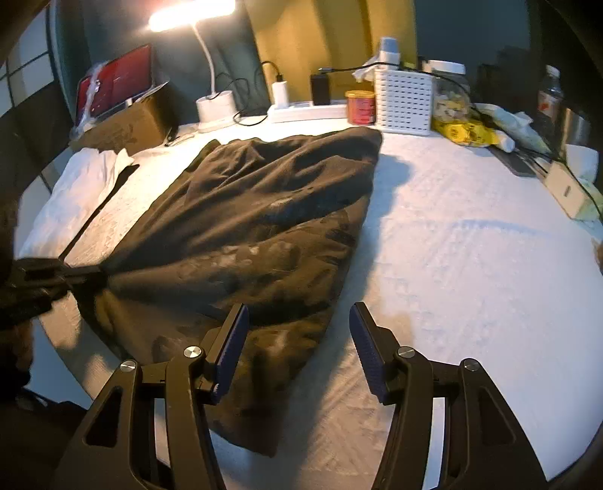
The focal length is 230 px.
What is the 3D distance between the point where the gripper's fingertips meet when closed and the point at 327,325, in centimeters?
2.3

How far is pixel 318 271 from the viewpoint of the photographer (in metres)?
0.154

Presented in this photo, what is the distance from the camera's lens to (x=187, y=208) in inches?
7.94

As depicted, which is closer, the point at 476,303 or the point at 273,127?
the point at 476,303

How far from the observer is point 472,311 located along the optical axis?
131 mm

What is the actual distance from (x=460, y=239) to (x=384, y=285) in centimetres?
9.2

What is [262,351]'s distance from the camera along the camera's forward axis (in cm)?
12.6

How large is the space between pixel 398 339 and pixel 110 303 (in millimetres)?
229

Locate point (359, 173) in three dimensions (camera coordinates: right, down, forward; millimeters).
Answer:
(57, -69, 208)

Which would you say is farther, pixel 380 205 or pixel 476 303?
pixel 380 205

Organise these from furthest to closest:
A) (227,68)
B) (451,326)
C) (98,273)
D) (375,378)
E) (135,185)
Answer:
(227,68), (135,185), (98,273), (451,326), (375,378)

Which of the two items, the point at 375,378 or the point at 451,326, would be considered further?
the point at 451,326

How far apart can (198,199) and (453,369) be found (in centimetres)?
23.6

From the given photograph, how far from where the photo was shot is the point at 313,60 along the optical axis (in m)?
0.357

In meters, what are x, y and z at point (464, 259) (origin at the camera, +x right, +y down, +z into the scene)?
(0.139, 0.011, 0.161)

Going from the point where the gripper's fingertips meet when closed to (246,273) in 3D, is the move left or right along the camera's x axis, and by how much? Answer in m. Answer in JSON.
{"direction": "left", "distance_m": 0.037}

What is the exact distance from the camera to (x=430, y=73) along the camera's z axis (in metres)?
0.242

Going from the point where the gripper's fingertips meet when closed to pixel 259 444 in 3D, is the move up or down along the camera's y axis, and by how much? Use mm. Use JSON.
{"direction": "down", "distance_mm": 74}

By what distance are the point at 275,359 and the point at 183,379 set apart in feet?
0.226

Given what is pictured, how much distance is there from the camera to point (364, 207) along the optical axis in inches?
7.76

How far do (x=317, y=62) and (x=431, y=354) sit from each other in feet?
1.639

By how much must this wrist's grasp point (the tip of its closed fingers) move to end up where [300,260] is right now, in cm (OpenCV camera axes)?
(0.0, -2.7, 3.1)

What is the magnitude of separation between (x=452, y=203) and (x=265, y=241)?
197mm

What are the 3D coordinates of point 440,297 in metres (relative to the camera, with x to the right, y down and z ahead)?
(0.103, 0.037, 0.145)

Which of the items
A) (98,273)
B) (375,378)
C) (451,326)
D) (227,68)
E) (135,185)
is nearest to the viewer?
(375,378)

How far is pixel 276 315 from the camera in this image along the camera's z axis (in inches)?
5.66

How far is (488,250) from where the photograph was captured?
0.161 m
